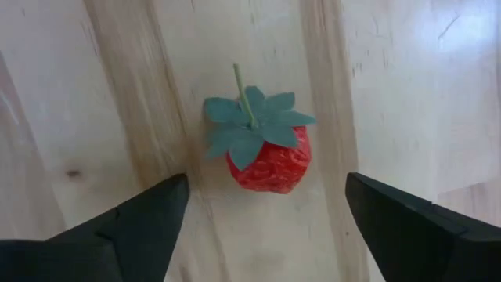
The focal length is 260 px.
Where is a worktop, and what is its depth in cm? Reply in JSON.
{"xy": [391, 94], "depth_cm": 11.4}
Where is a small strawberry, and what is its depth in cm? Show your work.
Position in the image: (266, 153)
Edges: (215, 97), (305, 170)
Span in the image = √((305 - 215)² + (170 - 97)²) = 116 px
Actual span ≈ 4.5 cm
Depth = focal length × actual span / span in the image = 260 × 4.5 / 116 = 10.1 cm
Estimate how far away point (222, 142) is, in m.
0.099
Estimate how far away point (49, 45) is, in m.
0.086
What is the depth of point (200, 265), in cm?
11.2
